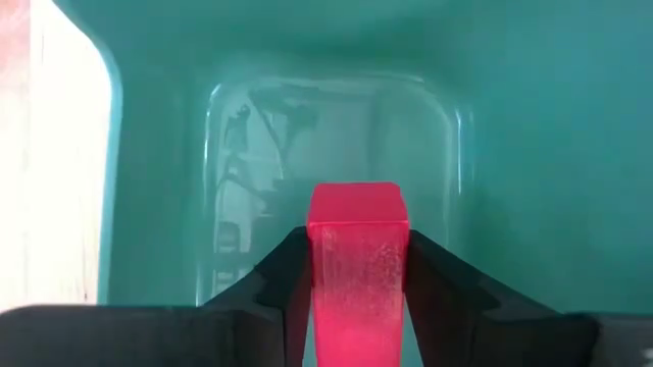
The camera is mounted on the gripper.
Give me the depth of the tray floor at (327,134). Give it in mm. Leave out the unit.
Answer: 149
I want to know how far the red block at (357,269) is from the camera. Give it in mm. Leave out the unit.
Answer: 93
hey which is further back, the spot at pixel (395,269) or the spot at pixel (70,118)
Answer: spot at pixel (70,118)
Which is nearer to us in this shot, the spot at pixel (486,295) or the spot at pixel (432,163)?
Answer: spot at pixel (486,295)
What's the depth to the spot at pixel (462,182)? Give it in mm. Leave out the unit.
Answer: 153
